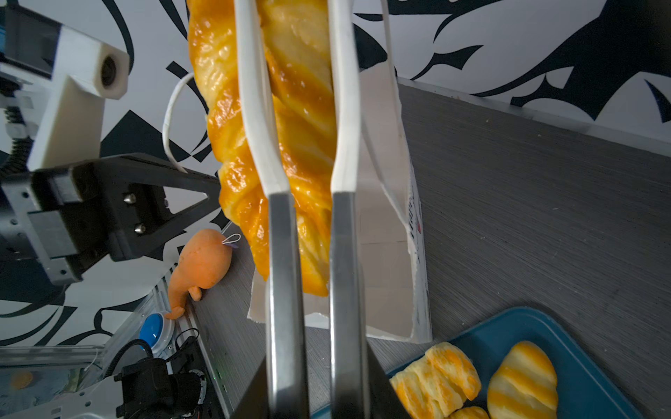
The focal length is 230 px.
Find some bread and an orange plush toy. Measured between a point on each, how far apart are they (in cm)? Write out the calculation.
Bread: pixel (522, 383), depth: about 25.7 cm
Orange plush toy: pixel (201, 269), depth: about 49.2 cm
Gap in the image plane: about 47.5 cm
Depth gap = 49.2 - 25.7 = 23.5 cm
Straight-line distance = sqrt(gap in the image plane^2 + depth gap^2) = sqrt(47.5^2 + 23.5^2) = 53.0 cm
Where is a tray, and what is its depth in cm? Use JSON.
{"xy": [590, 397], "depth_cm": 25.5}
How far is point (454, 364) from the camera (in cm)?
28.1
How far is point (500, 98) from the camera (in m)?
0.44
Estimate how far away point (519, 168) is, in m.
0.38
